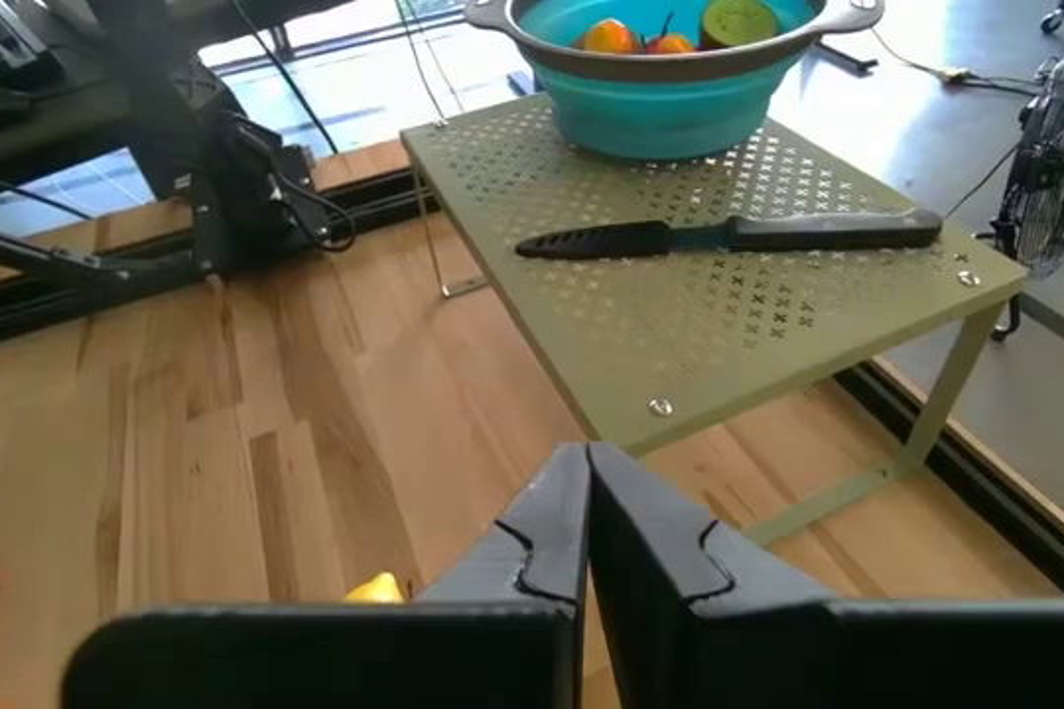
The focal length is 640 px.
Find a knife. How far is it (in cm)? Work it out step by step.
Location: (816, 233)
Opposite edges: (516, 245), (940, 227)
Apparent size = sqrt((940 - 516)^2 + (245 - 227)^2) = 424 px
Physical size ≈ 21.5 cm
Distance from the camera = focal length * physical size / apparent size = 640 * 21.5 / 424 = 32.5 cm
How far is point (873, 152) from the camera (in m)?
2.273
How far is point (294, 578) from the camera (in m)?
0.383
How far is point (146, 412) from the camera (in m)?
0.490
